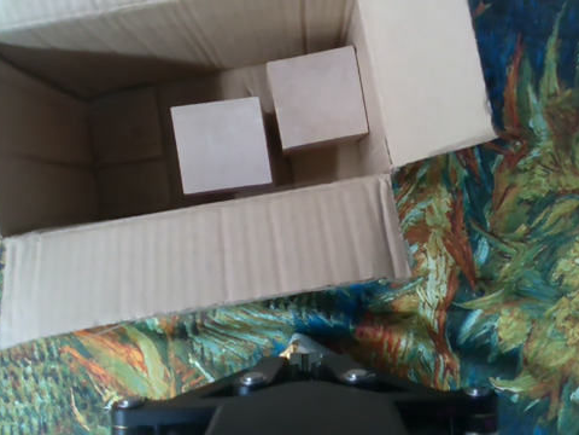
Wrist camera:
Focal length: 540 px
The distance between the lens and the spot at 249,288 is 0.262 m.
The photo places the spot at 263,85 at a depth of 0.424 m.
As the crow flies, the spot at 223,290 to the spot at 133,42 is 0.171 m.
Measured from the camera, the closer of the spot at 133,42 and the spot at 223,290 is the spot at 223,290.
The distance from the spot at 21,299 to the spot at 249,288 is 0.112 m.
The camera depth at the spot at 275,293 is 0.260 m.
